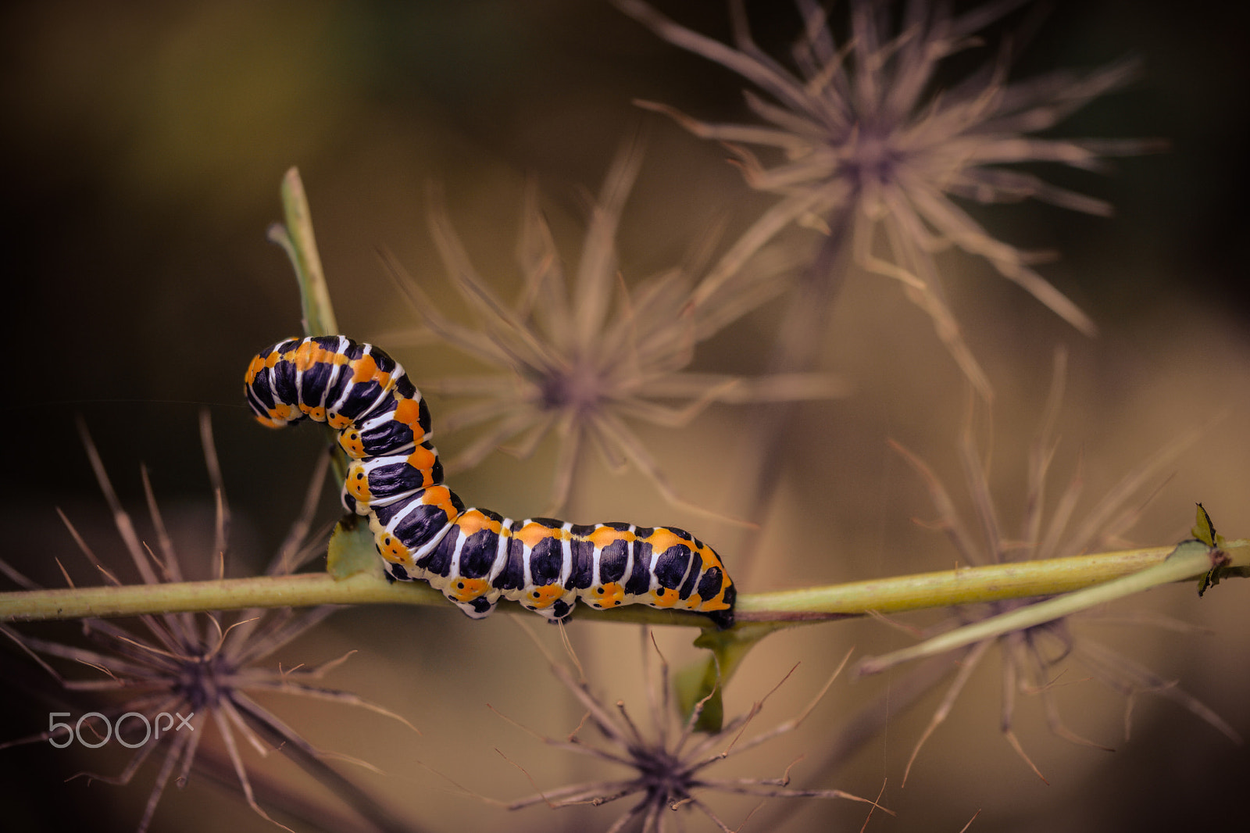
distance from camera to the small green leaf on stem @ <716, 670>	0.05 m.
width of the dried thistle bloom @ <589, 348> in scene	0.03 m.
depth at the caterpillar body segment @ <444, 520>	0.05 m.
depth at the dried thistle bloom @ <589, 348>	0.07 m.
